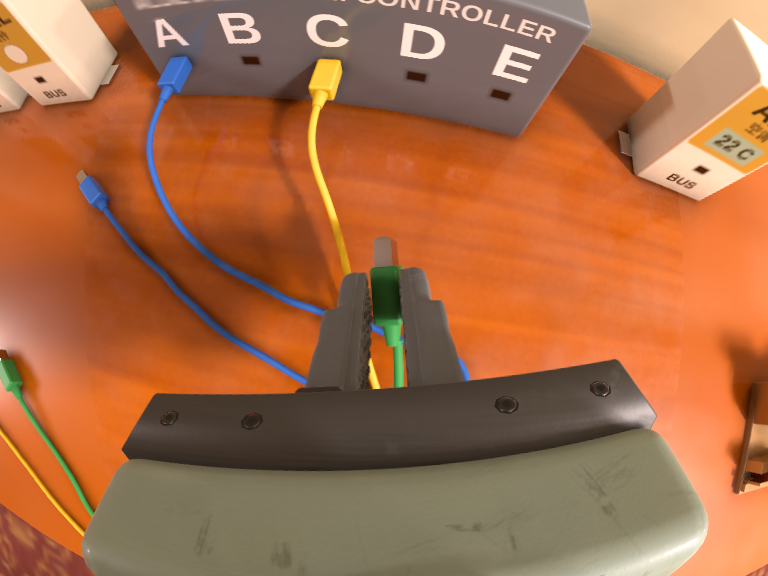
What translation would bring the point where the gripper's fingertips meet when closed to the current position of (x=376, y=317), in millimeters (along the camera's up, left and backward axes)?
(-12, 4, -2)

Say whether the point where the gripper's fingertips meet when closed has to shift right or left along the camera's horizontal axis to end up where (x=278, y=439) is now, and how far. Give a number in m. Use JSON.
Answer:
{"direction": "left", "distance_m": 0.020}

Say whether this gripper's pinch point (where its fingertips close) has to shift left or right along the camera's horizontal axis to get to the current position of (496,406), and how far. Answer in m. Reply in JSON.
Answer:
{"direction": "right", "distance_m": 0.021}

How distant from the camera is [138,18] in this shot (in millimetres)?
163

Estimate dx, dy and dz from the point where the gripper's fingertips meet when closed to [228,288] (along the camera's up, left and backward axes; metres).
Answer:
(0.001, 0.100, -0.066)

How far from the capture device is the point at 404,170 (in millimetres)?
250

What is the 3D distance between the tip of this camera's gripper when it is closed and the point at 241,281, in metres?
0.113

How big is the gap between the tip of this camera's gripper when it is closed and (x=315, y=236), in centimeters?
9.3

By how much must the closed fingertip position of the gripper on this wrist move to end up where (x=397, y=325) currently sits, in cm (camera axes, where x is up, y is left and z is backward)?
(-1.5, -0.5, -0.5)

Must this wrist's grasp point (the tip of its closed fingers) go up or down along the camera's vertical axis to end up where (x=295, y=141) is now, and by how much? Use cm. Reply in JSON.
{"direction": "up", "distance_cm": 10.4}

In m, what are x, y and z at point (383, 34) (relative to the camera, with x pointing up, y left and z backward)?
(0.142, 0.000, -0.182)

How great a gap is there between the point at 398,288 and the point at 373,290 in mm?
11

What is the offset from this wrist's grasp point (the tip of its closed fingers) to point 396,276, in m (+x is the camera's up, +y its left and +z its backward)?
(0.006, -0.005, 0.001)

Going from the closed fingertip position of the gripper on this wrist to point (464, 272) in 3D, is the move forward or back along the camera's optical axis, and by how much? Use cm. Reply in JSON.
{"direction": "forward", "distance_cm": 7.5}

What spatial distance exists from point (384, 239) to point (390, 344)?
0.153 ft

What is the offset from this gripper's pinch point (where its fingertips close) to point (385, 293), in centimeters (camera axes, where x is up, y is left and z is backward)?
(-0.1, 0.0, 0.0)

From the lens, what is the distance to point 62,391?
0.683ft

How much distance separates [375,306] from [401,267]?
0.070 feet

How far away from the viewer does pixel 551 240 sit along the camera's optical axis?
247mm

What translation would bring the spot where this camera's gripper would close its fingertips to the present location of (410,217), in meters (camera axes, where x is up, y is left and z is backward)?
(0.047, -0.017, -0.080)
